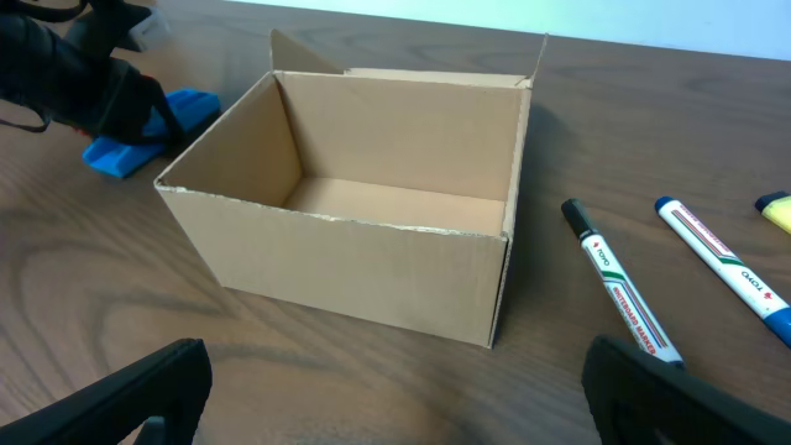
Prompt: Would it be wrong to say the yellow highlighter @ (773, 204) is in the left half of the picture?
Response: yes

Prompt: Which direction, left or right, do you sweep the yellow highlighter @ (773, 204) to get it farther from the gripper, as the camera sees it?
Response: right

